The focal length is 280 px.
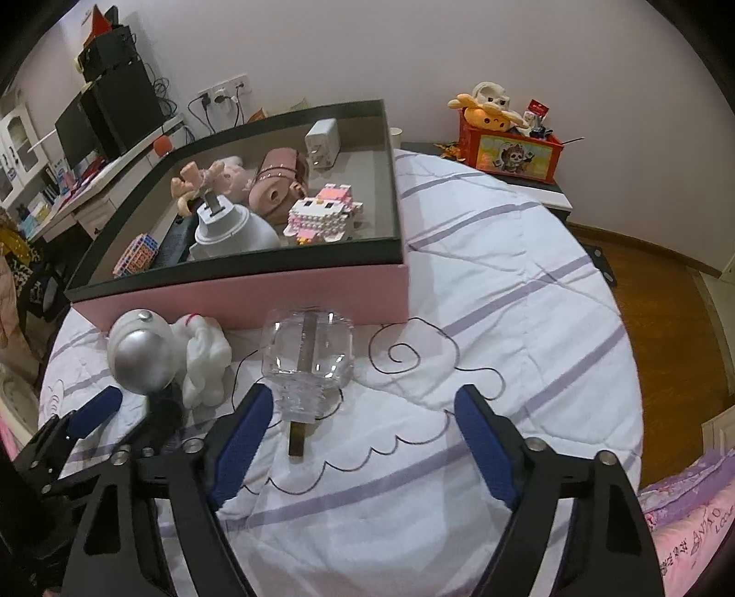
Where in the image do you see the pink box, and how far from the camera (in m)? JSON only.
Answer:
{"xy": [275, 299], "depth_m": 0.138}

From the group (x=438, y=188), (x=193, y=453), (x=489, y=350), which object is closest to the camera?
(x=193, y=453)

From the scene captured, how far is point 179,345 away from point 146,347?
18 mm

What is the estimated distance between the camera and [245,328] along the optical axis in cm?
16.4

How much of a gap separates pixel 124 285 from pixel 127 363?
60mm

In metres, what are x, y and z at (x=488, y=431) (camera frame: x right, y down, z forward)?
(0.041, 0.038, 0.080)

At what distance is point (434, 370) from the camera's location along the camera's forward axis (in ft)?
0.45

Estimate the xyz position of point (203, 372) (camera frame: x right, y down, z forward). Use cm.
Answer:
(-7.8, 2.8, 12.1)

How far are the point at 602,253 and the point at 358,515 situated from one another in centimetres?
159.4

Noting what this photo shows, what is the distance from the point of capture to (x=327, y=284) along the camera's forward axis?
12.9 cm

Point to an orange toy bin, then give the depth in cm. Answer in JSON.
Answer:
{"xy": [510, 147], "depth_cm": 66.8}

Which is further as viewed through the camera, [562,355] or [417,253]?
[417,253]

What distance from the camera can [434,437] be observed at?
119 millimetres

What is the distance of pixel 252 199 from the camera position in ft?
0.61

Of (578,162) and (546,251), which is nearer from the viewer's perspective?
(546,251)

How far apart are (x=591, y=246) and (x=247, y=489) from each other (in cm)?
161.2

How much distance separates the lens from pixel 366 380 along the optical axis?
13.9 centimetres

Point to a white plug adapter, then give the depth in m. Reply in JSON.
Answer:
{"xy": [229, 225], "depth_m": 0.146}

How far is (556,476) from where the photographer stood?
0.06 meters

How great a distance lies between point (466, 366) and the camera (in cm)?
13.5
